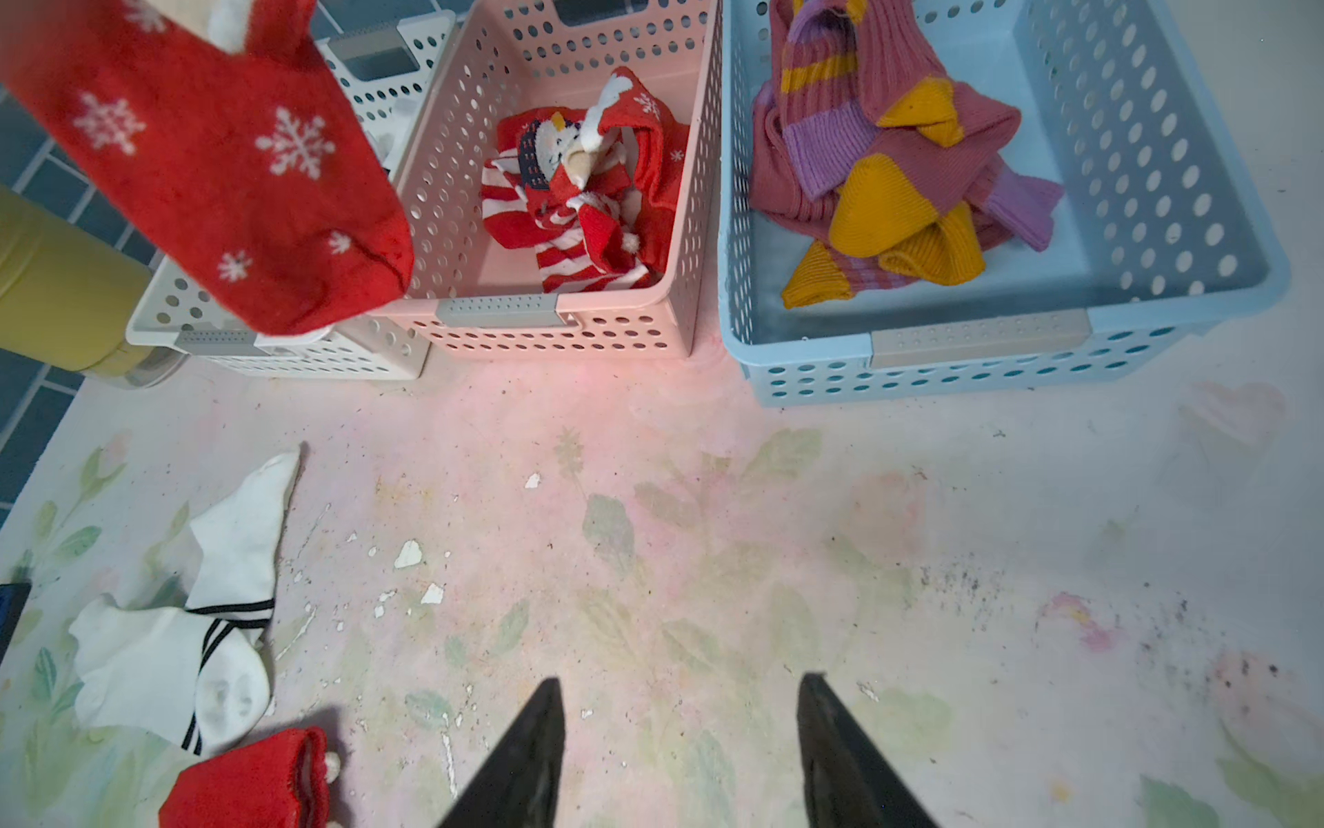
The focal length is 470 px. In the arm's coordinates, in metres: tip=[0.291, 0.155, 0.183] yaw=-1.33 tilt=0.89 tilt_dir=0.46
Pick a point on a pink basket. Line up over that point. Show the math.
Pink basket: pixel (476, 303)
Spot straight below the gripper: (754, 661)
Gap right in the image ≈ -0.140 m
Gap up in the image ≈ 0.179 m
Image right, in the arm's axes = (cos(yaw), sin(yaw)) = (cos(-1.33), sin(-1.33)) = (0.238, -0.971)
Image up, in the arm's axes = (-sin(yaw), cos(yaw)) = (0.971, 0.238)
Move = gap right × image right + gap up × image up = -0.140 × (0.238, -0.971) + 0.179 × (0.971, 0.238) = (0.140, 0.179) m
New position = tip + move = (0.291, 0.155) + (0.140, 0.179) = (0.431, 0.334) m
Distance to move = √(0.140² + 0.179²) = 0.227 m
Already lined up (within 0.02 m)? 0.227 ≥ 0.02, so no
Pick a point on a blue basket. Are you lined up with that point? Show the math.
Blue basket: pixel (1165, 257)
Spot straight below the gripper: (754, 661)
Gap right in the image ≈ 0.212 m
Gap up in the image ≈ 0.169 m
Image right, in the arm's axes = (cos(yaw), sin(yaw)) = (cos(-1.33), sin(-1.33)) = (0.238, -0.971)
Image up, in the arm's axes = (-sin(yaw), cos(yaw)) = (0.971, 0.238)
Move = gap right × image right + gap up × image up = 0.212 × (0.238, -0.971) + 0.169 × (0.971, 0.238) = (0.215, -0.166) m
New position = tip + move = (0.291, 0.155) + (0.215, -0.166) = (0.506, -0.011) m
Distance to move = √(0.215² + (-0.166)²) = 0.272 m
Lined up (within 0.02 m)? 0.272 ≥ 0.02, so no
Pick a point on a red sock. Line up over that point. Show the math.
Red sock: pixel (223, 148)
Spot straight below the gripper: (754, 661)
Gap right in the image ≈ -0.153 m
Gap up in the image ≈ 0.156 m
Image right, in the arm's axes = (cos(yaw), sin(yaw)) = (cos(-1.33), sin(-1.33)) = (0.238, -0.971)
Image up, in the arm's axes = (-sin(yaw), cos(yaw)) = (0.971, 0.238)
Move = gap right × image right + gap up × image up = -0.153 × (0.238, -0.971) + 0.156 × (0.971, 0.238) = (0.115, 0.186) m
New position = tip + move = (0.291, 0.155) + (0.115, 0.186) = (0.406, 0.341) m
Distance to move = √(0.115² + 0.186²) = 0.219 m
Already lined up (within 0.02 m)? 0.219 ≥ 0.02, so no
